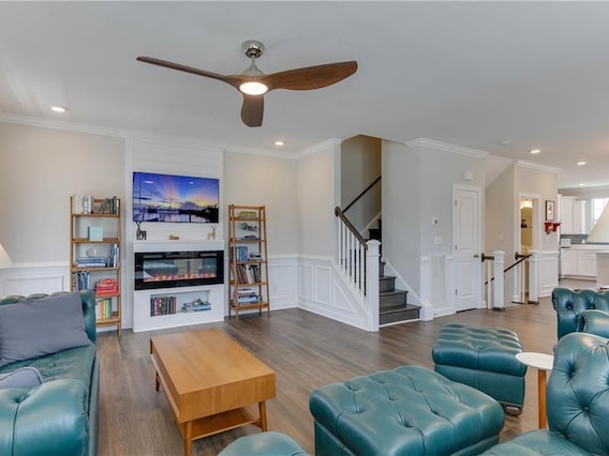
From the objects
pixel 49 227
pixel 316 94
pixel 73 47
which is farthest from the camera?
pixel 49 227

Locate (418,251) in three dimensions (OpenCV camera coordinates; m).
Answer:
(1.77, 0.36, 5.46)

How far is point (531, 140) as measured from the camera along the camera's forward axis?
5470 mm

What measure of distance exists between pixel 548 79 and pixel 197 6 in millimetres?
3154

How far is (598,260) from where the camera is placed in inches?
279

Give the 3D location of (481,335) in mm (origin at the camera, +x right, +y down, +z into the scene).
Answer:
(1448, 881, 2878)

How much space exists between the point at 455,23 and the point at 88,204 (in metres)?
4.45

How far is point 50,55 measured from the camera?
9.09 feet

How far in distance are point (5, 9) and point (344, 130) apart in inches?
144

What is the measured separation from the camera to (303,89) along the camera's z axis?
2694 mm

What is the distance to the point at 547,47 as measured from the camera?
8.97ft

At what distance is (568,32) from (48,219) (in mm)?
5616

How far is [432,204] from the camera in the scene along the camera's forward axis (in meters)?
5.59

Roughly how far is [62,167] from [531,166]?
824 centimetres

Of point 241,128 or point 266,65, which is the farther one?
point 241,128

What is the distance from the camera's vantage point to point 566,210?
418 inches

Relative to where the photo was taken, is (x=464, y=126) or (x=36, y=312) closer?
(x=36, y=312)

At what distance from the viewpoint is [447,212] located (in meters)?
5.80

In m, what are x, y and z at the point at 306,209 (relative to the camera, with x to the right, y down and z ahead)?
(0.03, -0.33, 6.11)

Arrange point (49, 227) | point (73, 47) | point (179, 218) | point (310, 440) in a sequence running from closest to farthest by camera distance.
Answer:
point (310, 440) → point (73, 47) → point (49, 227) → point (179, 218)

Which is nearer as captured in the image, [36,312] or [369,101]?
[36,312]

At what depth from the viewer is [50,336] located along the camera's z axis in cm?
246

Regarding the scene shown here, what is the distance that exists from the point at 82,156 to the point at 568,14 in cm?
523
